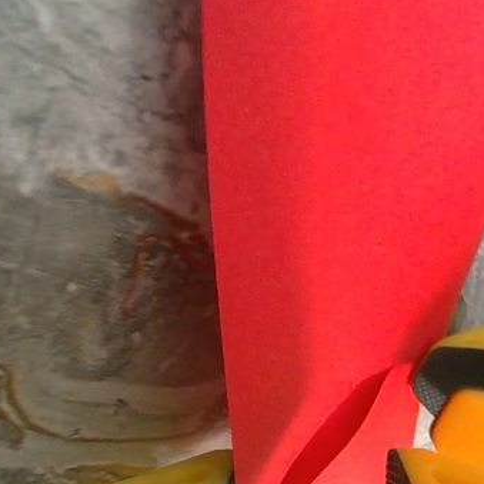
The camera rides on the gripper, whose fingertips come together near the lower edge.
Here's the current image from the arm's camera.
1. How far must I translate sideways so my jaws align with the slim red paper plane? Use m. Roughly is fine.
right by 0.01
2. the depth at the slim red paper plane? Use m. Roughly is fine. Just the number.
0.09
